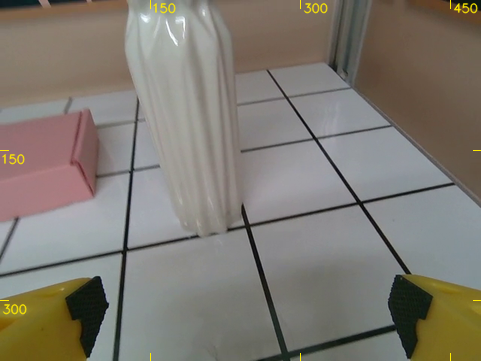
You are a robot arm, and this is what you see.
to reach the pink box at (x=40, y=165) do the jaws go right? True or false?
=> false
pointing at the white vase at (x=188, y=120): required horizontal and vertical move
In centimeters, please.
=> left 3 centimetres; up 3 centimetres
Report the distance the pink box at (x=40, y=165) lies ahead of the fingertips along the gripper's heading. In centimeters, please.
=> 16 centimetres
